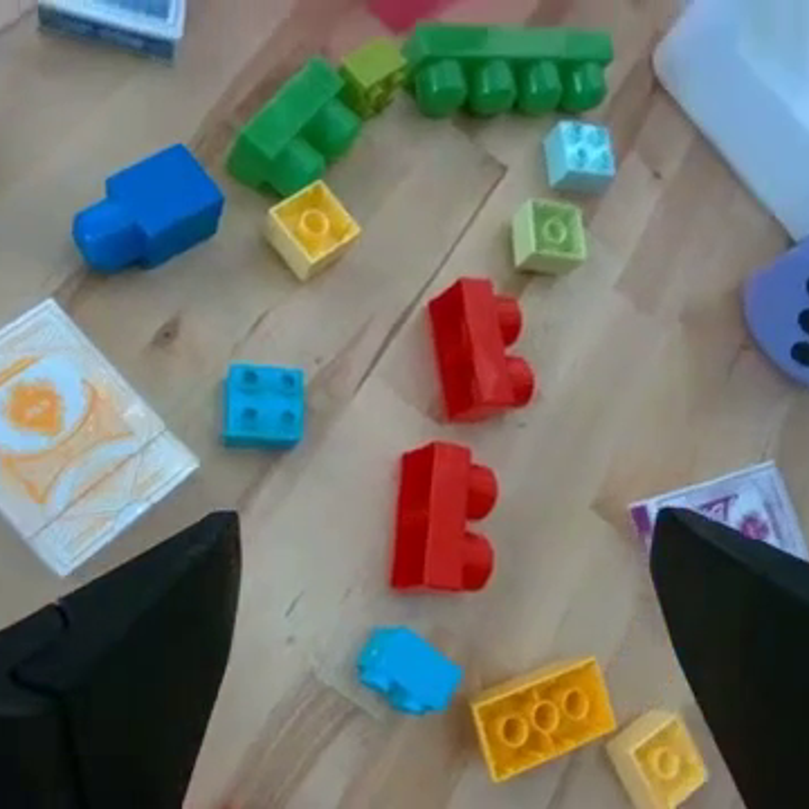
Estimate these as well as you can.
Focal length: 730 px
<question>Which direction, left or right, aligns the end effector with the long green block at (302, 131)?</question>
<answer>left</answer>
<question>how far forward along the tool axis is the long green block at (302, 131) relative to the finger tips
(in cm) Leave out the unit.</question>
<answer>27.4</answer>
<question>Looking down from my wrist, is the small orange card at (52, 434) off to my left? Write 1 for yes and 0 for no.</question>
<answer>1</answer>
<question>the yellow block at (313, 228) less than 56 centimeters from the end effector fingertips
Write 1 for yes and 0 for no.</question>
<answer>1</answer>
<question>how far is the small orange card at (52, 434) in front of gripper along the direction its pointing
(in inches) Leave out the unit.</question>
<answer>6.3</answer>
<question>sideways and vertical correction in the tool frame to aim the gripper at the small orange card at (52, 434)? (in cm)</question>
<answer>13.8 to the left, then 4.7 down</answer>
